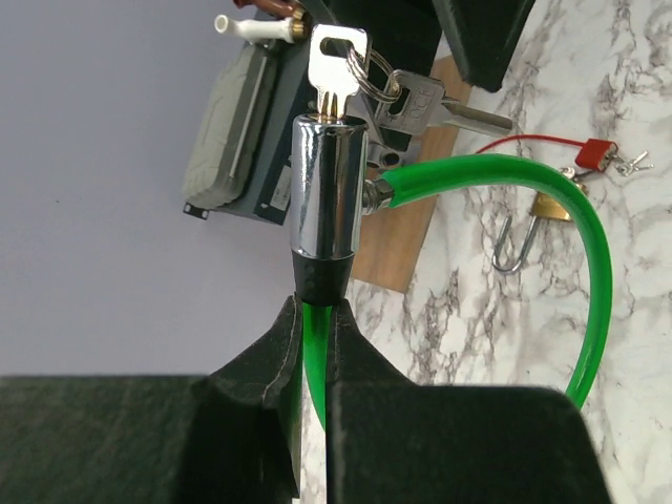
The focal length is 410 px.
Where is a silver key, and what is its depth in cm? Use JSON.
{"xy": [330, 76], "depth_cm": 11.2}
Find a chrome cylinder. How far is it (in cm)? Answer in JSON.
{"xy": [328, 149], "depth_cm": 11.4}
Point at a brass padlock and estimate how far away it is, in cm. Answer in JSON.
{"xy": [544, 207], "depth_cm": 50.7}
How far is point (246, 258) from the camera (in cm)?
78.4
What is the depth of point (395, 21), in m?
0.210
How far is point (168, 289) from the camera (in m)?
0.701
